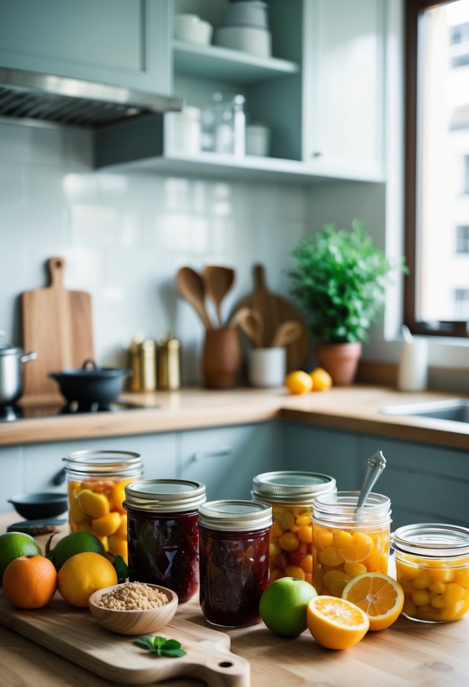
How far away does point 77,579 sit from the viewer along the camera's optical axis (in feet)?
3.47

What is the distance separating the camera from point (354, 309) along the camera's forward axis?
3.20 meters

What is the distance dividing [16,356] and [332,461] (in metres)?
1.07

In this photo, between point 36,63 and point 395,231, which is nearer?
point 36,63

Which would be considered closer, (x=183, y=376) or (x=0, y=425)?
(x=0, y=425)

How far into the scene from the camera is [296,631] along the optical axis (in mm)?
996

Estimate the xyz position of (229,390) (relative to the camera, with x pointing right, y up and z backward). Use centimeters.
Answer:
(-2, -18, -319)

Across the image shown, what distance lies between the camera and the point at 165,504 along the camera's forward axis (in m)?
1.07

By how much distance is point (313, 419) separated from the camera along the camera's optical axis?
8.84 ft

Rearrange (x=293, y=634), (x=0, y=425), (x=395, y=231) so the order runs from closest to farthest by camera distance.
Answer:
(x=293, y=634), (x=0, y=425), (x=395, y=231)

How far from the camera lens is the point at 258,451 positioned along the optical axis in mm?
2812

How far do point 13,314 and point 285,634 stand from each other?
2087mm

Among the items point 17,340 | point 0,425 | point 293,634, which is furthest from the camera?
point 17,340

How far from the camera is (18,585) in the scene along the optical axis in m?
1.05

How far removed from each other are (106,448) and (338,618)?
154 cm

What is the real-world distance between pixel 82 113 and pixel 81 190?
0.32 m

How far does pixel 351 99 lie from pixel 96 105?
42.7 inches

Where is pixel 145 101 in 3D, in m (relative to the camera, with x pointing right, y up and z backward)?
(-0.27, 0.74, -2.53)

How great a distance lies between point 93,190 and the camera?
120 inches

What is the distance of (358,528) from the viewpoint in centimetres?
105

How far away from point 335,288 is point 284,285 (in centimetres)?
48

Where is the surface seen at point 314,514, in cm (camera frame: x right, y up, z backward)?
(10, -22, -106)

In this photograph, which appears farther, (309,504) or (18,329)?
(18,329)
